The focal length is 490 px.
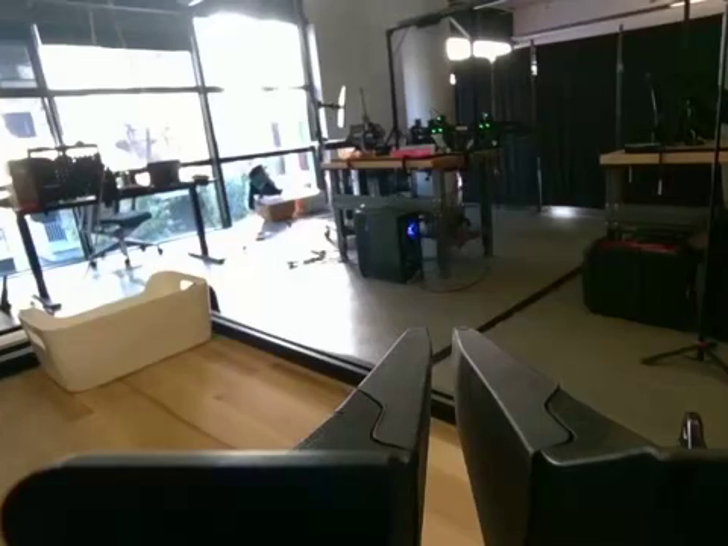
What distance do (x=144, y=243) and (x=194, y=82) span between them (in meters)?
1.317

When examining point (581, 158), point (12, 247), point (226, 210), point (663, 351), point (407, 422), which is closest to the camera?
point (407, 422)

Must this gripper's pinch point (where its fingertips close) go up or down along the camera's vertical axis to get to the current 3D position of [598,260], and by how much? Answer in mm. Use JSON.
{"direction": "up", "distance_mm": 85}

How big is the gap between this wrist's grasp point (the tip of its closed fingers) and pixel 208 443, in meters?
0.393

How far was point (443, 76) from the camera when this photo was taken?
11.423 ft

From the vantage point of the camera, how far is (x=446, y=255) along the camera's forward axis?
3.317 metres

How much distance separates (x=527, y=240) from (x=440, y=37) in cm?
167.5

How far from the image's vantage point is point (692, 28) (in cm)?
302.0

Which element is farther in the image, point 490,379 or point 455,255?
point 455,255

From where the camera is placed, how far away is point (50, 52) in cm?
351.6

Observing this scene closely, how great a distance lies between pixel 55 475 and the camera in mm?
37

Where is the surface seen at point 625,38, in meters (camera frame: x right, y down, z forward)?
(1.827, -1.637, 3.287)

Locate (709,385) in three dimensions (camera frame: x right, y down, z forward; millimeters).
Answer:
(1324, 434, 1779)

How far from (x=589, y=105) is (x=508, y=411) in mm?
4085

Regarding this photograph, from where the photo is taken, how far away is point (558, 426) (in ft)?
0.202

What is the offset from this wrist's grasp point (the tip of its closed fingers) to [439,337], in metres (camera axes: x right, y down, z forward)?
(0.350, 0.295, 2.281)

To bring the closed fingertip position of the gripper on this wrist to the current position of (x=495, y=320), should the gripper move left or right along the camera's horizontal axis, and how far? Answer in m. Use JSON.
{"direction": "right", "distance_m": 0.677}

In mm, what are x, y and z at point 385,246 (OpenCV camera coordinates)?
(153, -177, 3306)

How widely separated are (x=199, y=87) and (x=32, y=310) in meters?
3.710

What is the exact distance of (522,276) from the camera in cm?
311.7

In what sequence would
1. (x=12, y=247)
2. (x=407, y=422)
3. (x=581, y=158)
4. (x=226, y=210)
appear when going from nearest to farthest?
(x=407, y=422) → (x=12, y=247) → (x=581, y=158) → (x=226, y=210)

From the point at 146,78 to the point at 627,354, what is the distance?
146.26 inches

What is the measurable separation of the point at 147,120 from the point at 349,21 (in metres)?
1.683

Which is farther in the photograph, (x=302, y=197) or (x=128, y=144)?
(x=302, y=197)

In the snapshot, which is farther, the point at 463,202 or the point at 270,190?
the point at 270,190

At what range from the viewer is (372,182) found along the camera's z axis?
3.573m

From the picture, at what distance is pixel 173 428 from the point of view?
1.562 feet
